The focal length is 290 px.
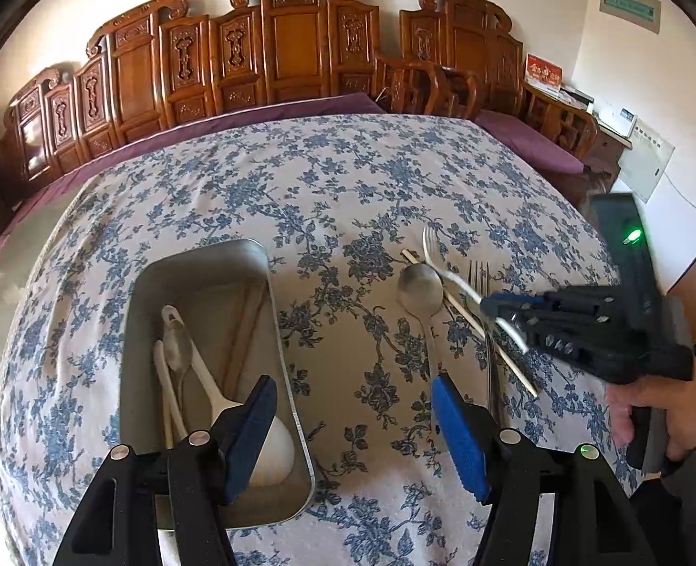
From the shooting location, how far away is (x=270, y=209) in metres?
0.347

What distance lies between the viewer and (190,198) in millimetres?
373

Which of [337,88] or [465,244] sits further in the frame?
[337,88]

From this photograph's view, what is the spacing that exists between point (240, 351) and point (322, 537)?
0.516 feet

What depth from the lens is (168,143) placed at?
0.827m

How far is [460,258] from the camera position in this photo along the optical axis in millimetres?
305

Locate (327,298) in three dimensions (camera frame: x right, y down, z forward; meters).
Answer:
(-0.018, 0.014, 0.265)

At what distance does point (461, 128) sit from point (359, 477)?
72.2 centimetres

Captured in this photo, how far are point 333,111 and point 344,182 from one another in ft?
2.365

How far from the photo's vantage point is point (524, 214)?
14.81 inches

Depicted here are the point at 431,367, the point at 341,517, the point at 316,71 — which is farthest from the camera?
the point at 316,71

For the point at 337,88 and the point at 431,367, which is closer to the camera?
the point at 431,367

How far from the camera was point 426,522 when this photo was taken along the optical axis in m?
0.144

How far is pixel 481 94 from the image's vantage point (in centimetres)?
66.7

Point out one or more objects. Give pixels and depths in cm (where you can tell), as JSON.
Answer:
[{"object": "blue-flowered cloth", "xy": [336, 195], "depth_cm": 36.3}, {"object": "grey metal tray", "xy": [275, 345]}, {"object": "fork", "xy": [444, 269], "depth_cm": 29.2}]

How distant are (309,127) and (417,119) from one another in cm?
25.8

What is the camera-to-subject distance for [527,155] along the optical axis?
0.812 metres

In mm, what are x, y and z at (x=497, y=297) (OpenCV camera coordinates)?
(126, 11, 225)
